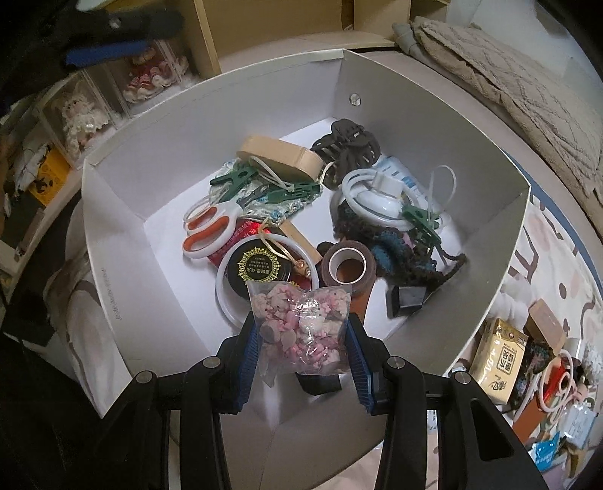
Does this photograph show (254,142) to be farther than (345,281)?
Yes

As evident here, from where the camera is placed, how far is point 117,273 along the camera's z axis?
0.109 m

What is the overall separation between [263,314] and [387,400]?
6.6 cm

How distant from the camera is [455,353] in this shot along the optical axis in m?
0.082

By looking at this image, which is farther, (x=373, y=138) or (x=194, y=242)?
(x=373, y=138)

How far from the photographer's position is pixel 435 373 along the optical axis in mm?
82

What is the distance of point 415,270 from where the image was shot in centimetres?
18.4

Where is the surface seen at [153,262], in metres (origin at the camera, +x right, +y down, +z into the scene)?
(-0.146, 0.003, 0.193)

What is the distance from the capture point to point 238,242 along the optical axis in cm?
17.9

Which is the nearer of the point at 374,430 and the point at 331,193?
the point at 374,430

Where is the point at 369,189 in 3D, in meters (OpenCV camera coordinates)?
(0.063, -0.067, 0.210)

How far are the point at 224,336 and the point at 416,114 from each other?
29.4cm

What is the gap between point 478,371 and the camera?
14.4cm

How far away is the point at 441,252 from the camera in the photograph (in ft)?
0.722

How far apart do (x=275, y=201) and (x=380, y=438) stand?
19.2cm

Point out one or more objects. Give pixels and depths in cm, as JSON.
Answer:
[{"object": "tape roll", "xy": [349, 268], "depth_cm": 18.3}, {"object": "white box", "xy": [489, 241], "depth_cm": 15.6}]

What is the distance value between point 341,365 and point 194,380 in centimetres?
6.9

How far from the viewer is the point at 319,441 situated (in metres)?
0.095
